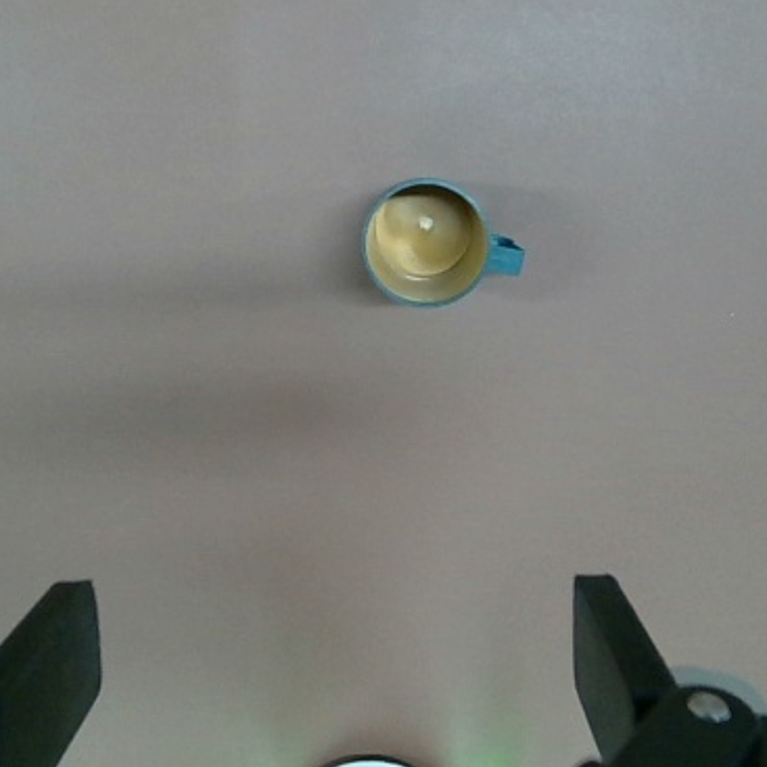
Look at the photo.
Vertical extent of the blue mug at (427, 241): 1.2 in
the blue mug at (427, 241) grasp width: 3.7 in
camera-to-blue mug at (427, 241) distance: 23.9 in
